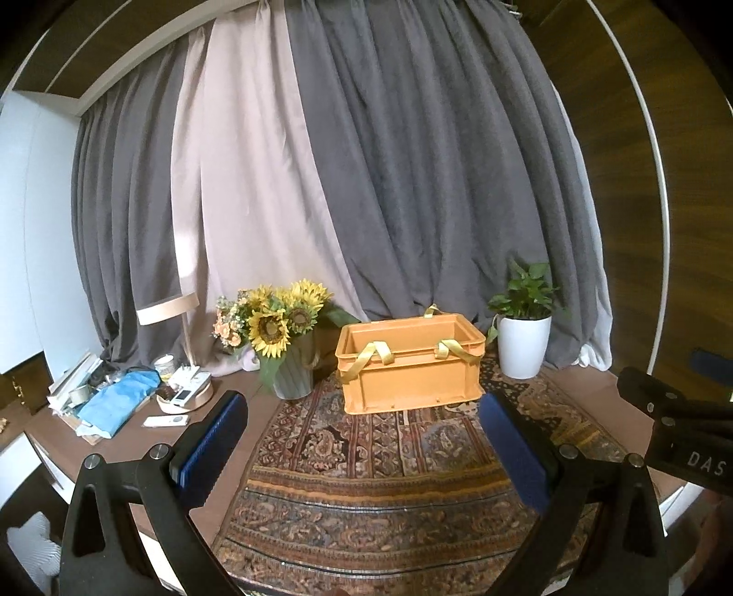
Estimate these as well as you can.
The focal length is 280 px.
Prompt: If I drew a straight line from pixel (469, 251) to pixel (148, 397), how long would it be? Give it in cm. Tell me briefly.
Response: 100.8cm or so.

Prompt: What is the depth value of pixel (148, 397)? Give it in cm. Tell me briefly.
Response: The camera is 64.4cm from pixel (148, 397).

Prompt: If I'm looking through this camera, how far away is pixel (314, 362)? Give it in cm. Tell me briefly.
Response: 64.2cm.

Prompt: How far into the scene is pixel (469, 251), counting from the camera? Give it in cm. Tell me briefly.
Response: The depth is 65.4cm.

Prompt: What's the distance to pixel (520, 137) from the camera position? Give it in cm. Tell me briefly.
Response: Looks like 52.2cm.

